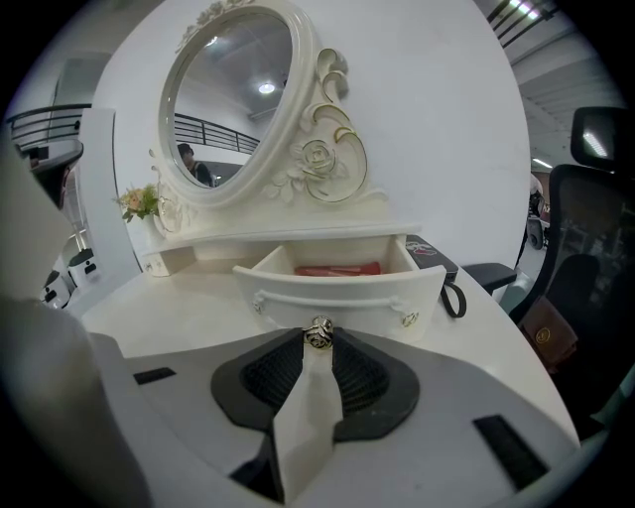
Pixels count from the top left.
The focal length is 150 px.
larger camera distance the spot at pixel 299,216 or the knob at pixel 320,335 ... The spot at pixel 299,216.
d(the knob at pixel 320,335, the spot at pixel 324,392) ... 0.045 metres.
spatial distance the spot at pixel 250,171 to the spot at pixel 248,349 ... 0.300 metres.
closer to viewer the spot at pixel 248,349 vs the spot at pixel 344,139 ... The spot at pixel 248,349.
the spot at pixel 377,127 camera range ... 0.217 metres.
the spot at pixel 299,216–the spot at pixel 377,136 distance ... 0.217 metres.
